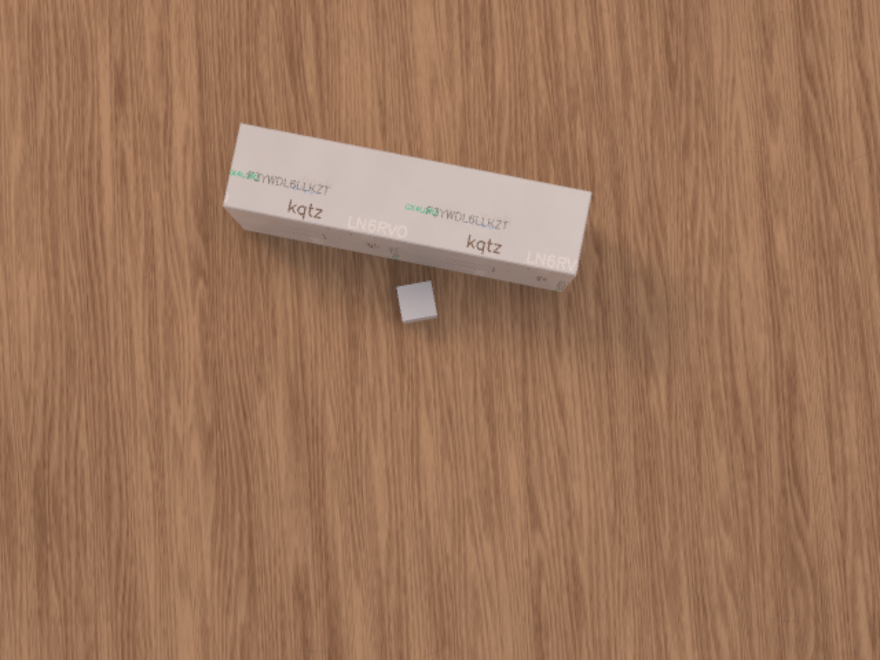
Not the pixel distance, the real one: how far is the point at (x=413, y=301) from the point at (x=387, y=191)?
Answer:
About 3.7 inches.
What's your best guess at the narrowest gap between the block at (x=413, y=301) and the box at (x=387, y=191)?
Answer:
About 0.4 inches.
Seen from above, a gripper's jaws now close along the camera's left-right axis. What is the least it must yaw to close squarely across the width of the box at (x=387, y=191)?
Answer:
About 82 degrees.
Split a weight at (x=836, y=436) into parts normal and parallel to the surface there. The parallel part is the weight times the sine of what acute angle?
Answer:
About 0 degrees.
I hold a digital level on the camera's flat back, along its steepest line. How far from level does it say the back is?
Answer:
About 4 degrees.
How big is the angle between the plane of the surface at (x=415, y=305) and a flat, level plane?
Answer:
About 0 degrees.
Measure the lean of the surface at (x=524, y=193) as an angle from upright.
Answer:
About 90 degrees.
